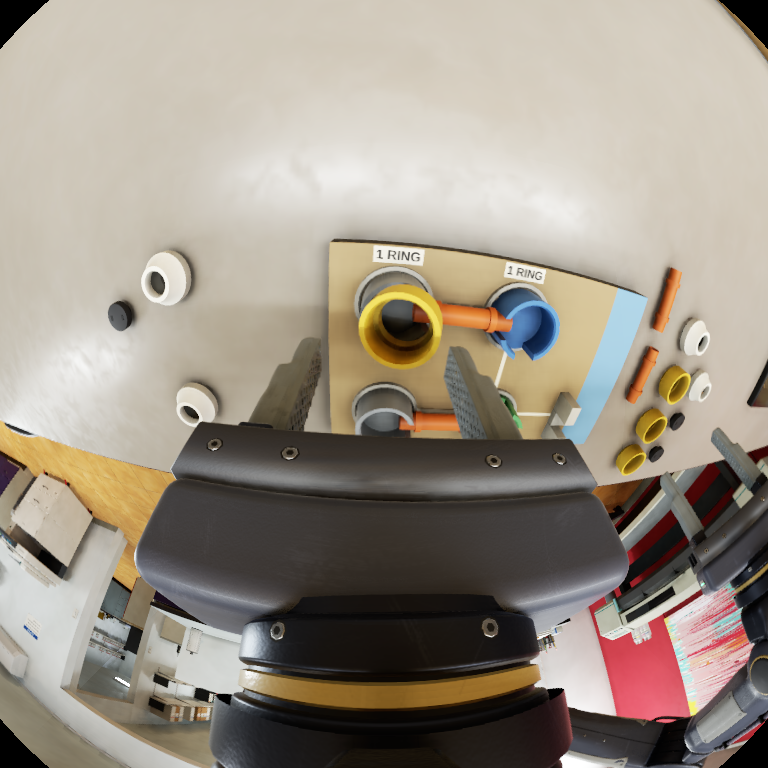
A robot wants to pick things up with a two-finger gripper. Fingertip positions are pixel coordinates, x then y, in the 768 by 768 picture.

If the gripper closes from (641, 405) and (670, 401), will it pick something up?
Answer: No

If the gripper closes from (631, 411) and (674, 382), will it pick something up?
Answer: No

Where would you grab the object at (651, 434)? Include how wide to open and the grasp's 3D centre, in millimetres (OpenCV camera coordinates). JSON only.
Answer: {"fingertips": [[631, 438], [663, 404]], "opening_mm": 71, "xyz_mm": [384, 55, 329]}

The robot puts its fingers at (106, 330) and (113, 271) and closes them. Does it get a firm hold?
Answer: No

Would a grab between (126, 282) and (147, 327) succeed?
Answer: No

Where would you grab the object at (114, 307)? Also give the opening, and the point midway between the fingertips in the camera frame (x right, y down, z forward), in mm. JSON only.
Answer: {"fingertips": [[114, 291], [134, 334]], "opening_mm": 54, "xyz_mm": [-275, -75, 237]}

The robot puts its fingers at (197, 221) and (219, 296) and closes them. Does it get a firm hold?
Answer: No

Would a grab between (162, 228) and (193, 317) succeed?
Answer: Yes

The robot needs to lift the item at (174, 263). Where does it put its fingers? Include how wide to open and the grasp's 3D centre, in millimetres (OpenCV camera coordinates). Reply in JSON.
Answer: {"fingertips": [[160, 240], [185, 309]], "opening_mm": 70, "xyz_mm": [-190, -98, 219]}

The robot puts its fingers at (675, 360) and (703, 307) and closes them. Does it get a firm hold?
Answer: Yes

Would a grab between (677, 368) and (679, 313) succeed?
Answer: No

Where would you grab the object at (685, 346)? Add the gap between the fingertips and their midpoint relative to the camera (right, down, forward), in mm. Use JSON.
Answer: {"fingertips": [[678, 357], [700, 310]], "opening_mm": 70, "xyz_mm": [392, -64, 250]}

